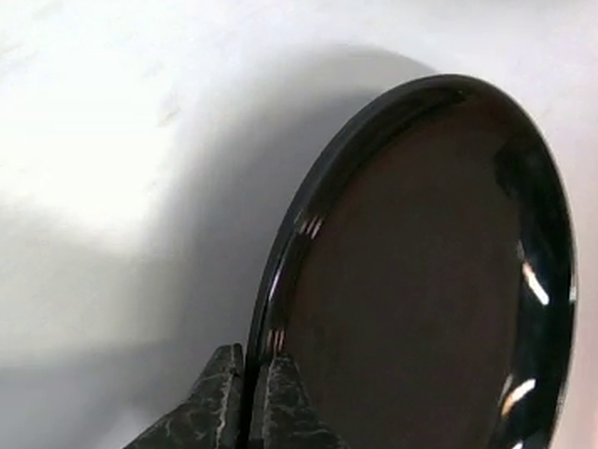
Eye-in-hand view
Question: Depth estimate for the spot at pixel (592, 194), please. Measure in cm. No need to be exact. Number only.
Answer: 26

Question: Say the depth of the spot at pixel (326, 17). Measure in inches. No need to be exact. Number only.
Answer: 7

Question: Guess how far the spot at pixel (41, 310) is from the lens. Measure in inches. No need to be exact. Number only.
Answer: 6

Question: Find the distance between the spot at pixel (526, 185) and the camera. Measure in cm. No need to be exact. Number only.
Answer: 21

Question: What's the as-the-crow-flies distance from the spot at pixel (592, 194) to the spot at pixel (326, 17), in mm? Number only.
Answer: 138

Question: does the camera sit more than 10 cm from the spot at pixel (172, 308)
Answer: Yes.

